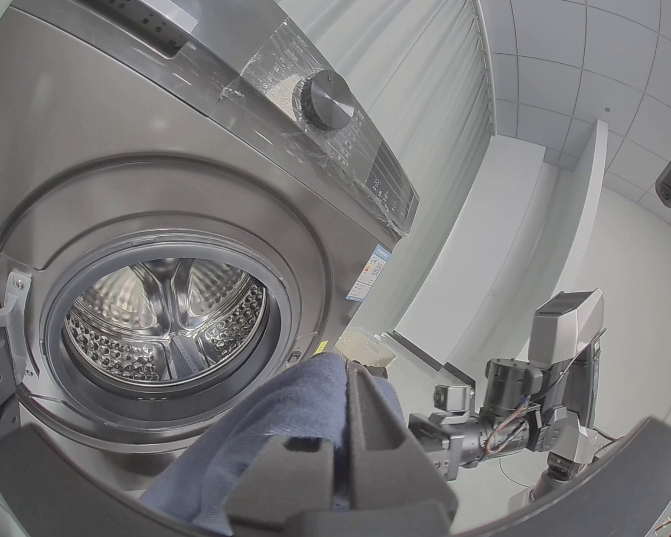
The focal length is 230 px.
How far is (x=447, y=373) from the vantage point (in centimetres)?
227.3

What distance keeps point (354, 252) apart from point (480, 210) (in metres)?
2.560

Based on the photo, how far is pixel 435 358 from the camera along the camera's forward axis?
2.280 metres

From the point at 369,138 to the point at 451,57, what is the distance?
1657 mm

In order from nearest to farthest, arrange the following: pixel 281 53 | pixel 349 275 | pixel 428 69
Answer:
1. pixel 281 53
2. pixel 349 275
3. pixel 428 69

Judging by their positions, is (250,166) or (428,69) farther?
(428,69)

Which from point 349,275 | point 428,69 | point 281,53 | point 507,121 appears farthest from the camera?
point 507,121

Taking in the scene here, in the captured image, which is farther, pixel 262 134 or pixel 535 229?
pixel 535 229

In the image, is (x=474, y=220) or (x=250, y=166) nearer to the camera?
(x=250, y=166)

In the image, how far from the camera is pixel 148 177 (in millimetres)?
135

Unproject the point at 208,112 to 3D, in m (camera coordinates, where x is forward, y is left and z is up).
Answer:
(0.131, 0.097, 0.116)

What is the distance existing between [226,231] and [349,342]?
103.7 centimetres

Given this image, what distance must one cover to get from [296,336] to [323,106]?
0.330m

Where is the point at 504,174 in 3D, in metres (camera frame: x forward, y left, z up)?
(2.108, -2.007, 1.066)

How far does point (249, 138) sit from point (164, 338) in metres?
0.581

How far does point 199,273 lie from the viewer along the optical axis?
49.1 centimetres

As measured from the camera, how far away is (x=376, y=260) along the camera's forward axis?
15.79 inches

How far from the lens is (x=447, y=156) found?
154.2 centimetres

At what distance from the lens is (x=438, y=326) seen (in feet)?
7.588

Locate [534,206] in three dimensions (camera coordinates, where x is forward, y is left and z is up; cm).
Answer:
(196.5, -227.8, 65.2)

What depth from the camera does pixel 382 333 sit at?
7.736ft

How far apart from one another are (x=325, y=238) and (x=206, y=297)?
1.427 ft

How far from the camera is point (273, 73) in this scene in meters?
0.140
